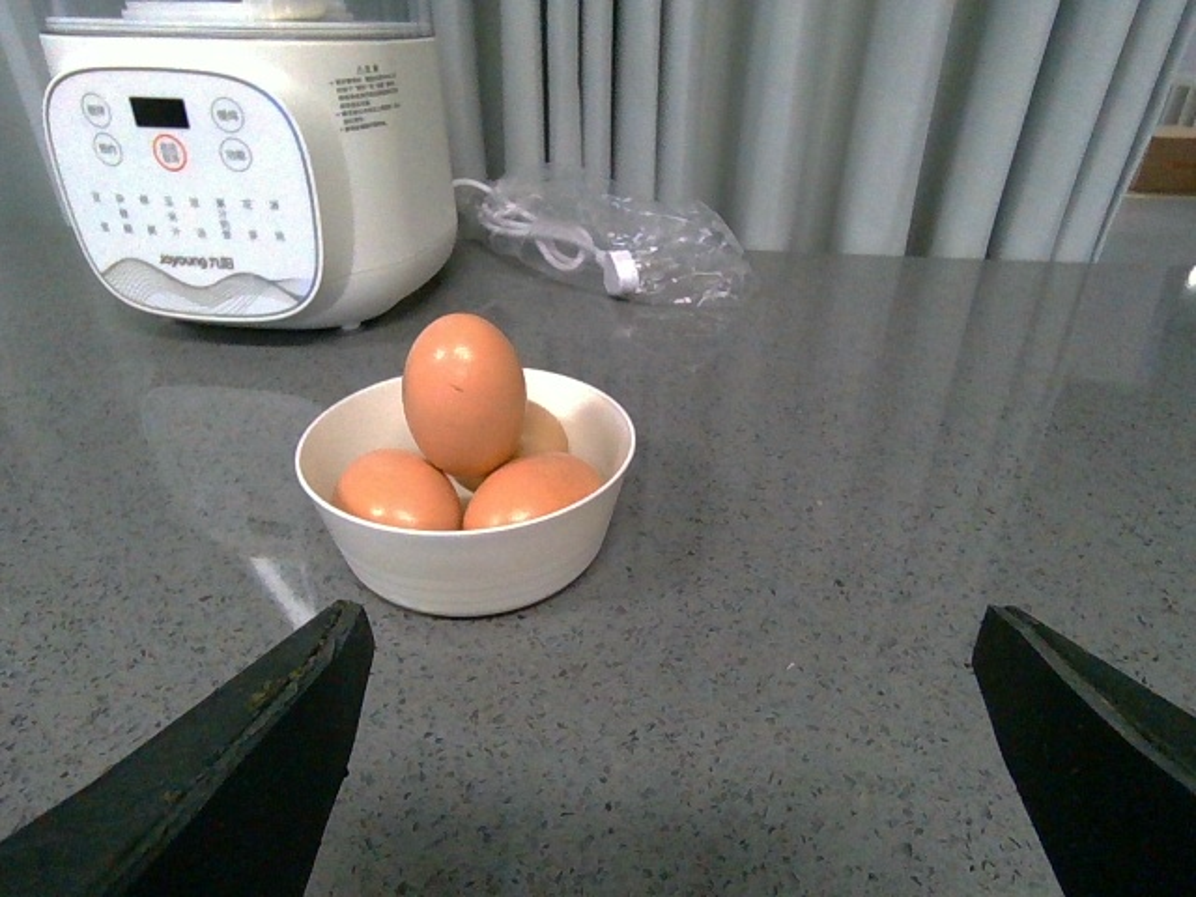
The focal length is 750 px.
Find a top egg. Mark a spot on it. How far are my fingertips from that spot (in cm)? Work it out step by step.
Where the fingertips would meet: at (657, 624), depth ≈ 10.0 cm
Top egg: at (466, 397), depth ≈ 24.4 cm
Forward = object depth - fingertip depth = 24.4 - 10.0 = 14.4 cm
Right of the fingertips ≈ -5.1 cm
Down from the fingertips ≈ -4.2 cm
Distance = √(forward² + right² + down²) = √(14.4² + (-5.1)² + (-4.2)²) = 15.8 cm
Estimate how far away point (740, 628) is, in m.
0.252
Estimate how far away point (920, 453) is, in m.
0.357
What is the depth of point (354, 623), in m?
0.095
